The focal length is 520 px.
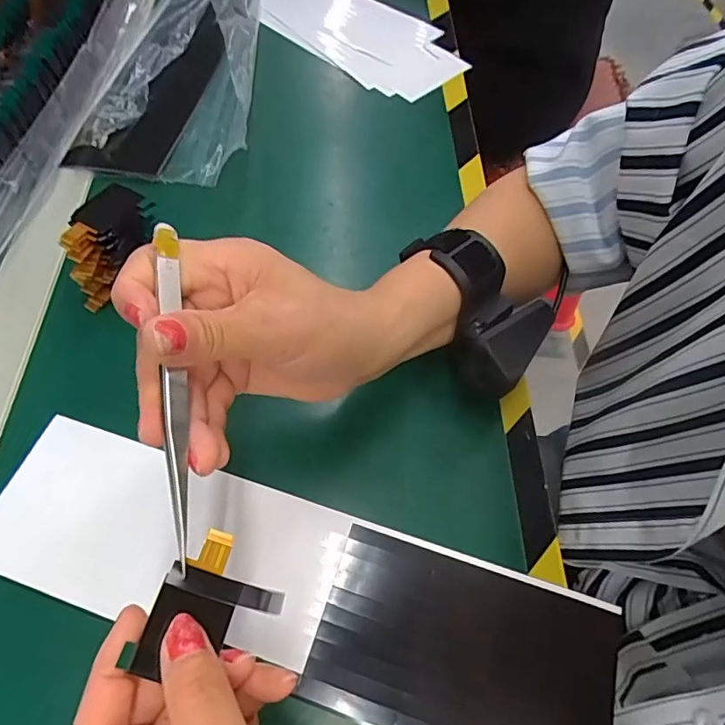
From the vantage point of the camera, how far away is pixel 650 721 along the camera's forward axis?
0.243 meters

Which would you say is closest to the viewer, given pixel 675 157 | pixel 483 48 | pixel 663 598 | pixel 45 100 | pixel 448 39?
pixel 675 157

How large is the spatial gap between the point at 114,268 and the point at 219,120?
193mm

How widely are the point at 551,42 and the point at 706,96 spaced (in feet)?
2.221

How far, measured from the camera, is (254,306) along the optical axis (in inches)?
7.87

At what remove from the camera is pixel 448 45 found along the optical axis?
525mm

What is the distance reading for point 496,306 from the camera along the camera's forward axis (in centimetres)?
29.0

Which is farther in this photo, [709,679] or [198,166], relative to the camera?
[198,166]

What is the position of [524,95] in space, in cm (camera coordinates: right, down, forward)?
(24.5, -40.5, 81.3)

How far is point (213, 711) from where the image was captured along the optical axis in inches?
5.97

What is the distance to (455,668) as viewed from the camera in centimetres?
38.1

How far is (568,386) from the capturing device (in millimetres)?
1242

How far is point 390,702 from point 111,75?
1.843ft

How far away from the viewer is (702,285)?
0.252m

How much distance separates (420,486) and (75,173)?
347 millimetres

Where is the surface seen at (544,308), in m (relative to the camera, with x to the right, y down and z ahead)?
(0.106, -0.031, 0.308)

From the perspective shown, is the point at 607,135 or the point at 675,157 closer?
the point at 675,157

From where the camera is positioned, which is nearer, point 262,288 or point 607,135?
point 262,288

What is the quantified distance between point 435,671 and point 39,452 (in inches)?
12.58

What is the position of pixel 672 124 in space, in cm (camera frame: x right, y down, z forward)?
(13.9, -10.7, 24.2)

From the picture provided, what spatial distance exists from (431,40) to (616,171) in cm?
33.0

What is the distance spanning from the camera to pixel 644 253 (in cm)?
27.6

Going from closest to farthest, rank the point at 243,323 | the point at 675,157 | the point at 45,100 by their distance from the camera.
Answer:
the point at 243,323, the point at 675,157, the point at 45,100
